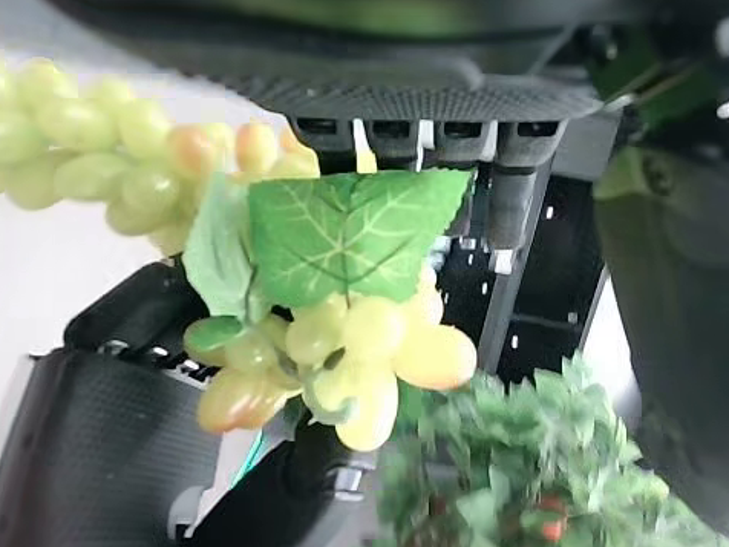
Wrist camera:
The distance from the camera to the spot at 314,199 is 14 centimeters.
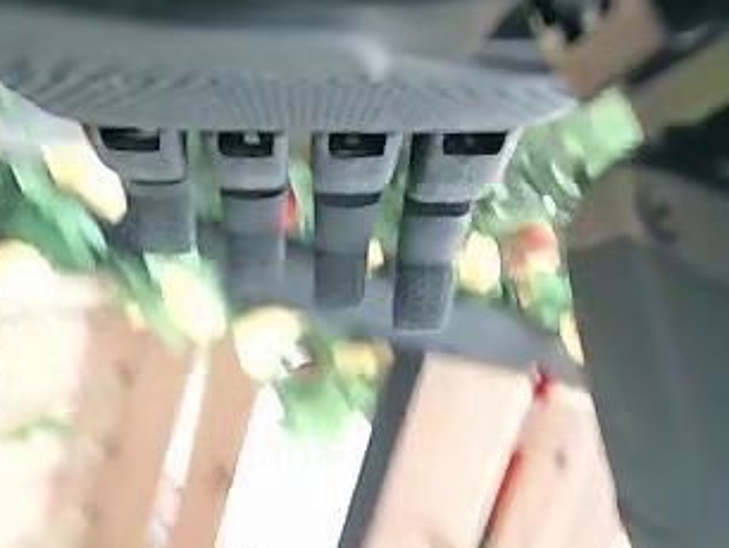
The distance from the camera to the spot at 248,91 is 8 centimeters.
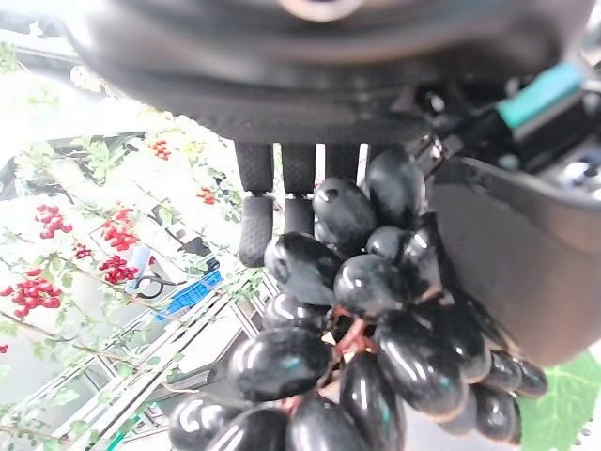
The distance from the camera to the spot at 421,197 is 11 centimeters.
